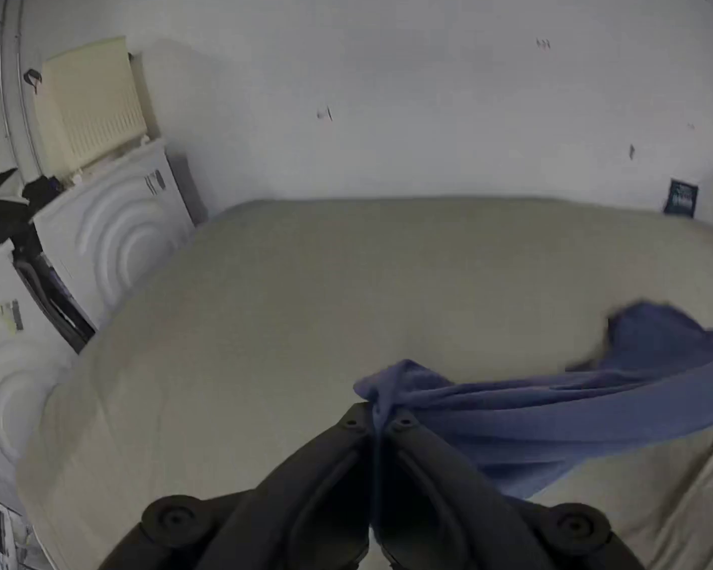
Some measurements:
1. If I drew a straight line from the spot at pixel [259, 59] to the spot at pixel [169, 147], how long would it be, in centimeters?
About 56 centimeters, straight-line.
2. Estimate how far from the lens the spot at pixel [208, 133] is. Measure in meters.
Roughly 0.88 meters.
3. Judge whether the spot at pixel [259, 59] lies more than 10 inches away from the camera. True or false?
True
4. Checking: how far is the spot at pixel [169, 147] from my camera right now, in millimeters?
Estimated at 943 millimeters.
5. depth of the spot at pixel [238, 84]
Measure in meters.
0.74 meters.
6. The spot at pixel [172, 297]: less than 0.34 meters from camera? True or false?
False
